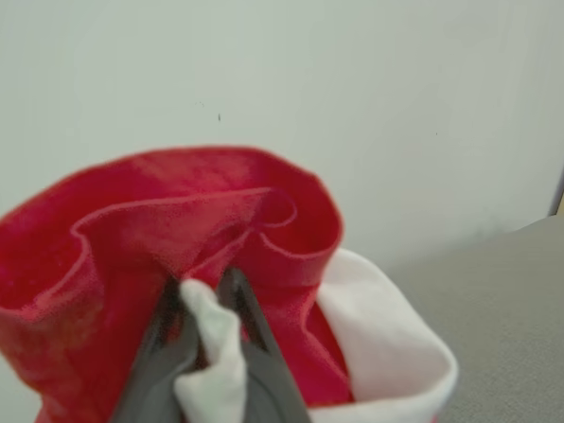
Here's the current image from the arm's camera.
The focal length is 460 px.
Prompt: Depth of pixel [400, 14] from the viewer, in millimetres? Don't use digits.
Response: eight hundred fifteen millimetres

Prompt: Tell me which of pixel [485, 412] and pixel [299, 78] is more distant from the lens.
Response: pixel [299, 78]

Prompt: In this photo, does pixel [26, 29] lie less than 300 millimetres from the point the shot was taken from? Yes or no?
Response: no

